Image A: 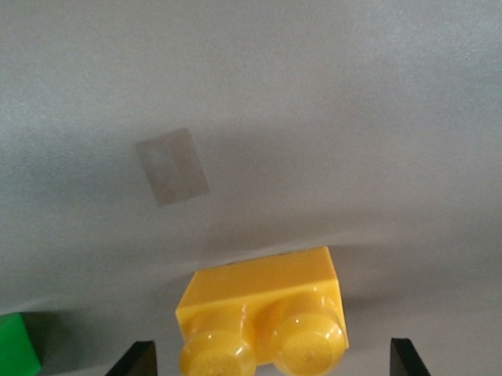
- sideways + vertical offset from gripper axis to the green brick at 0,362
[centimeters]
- 12.1cm left; 1.1cm down.
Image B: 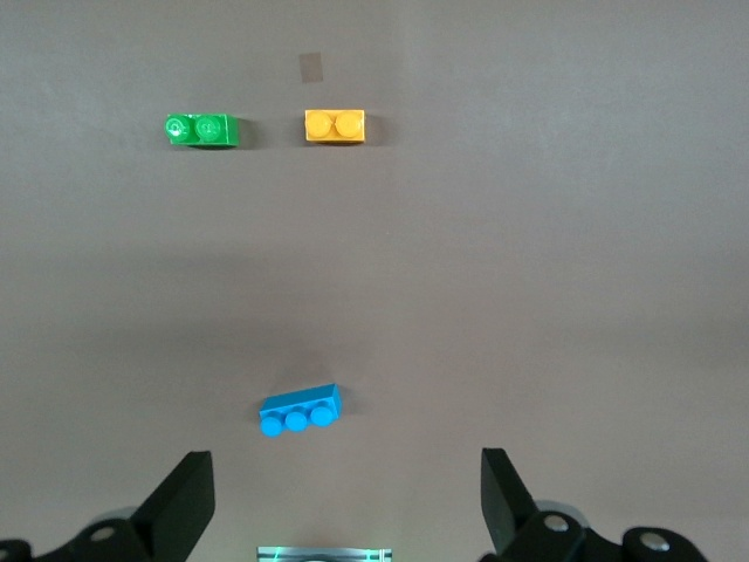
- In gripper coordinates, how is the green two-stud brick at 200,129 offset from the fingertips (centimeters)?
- 17.6cm left; 19.8cm up; 32.7cm forward.
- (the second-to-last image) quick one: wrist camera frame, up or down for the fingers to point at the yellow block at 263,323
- Up.
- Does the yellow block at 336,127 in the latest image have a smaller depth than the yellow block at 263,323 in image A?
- No.
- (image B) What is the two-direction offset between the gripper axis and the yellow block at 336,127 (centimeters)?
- 3.4cm left; 20.0cm up.
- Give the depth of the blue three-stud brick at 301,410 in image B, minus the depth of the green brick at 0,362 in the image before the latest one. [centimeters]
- 39.3cm.
